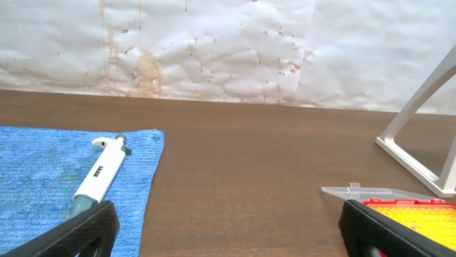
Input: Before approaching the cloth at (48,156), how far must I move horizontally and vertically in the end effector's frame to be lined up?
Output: left: 293 millimetres, then down: 127 millimetres
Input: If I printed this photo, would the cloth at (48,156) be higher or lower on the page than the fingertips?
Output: higher
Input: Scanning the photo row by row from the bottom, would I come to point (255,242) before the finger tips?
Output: yes
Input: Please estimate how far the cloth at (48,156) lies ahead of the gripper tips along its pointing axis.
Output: 217 millimetres
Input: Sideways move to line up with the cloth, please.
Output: left: 293 millimetres
